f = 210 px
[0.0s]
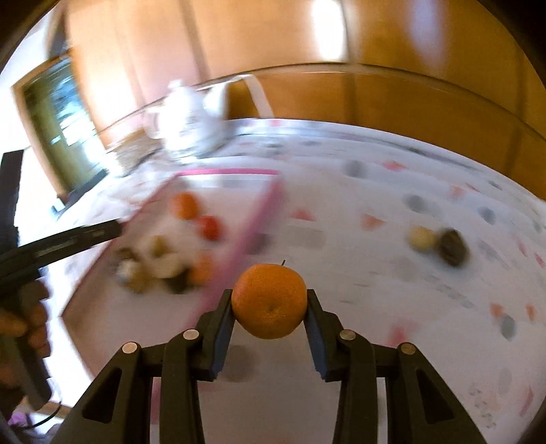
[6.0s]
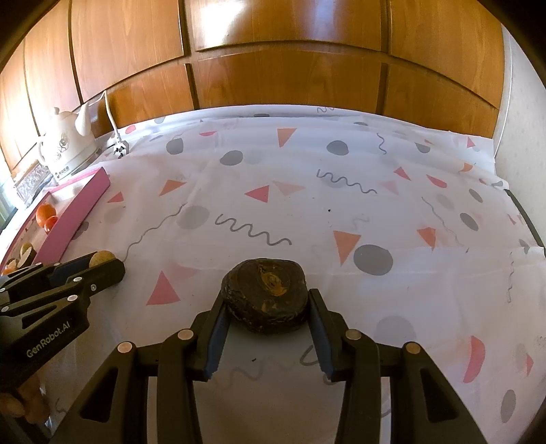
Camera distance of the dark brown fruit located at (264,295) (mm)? Approx. 102 mm
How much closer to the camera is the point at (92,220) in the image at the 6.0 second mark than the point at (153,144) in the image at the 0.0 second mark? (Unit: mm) 380 mm
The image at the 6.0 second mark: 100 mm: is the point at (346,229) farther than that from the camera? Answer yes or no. Yes
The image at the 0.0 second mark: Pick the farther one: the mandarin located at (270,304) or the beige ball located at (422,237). The beige ball
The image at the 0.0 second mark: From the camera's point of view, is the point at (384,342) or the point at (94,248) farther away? The point at (94,248)
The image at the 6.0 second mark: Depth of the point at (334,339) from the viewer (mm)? Approx. 73 mm
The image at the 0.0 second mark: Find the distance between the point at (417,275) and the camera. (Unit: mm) Approx. 164 mm
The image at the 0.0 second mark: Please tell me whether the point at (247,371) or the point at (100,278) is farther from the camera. The point at (100,278)
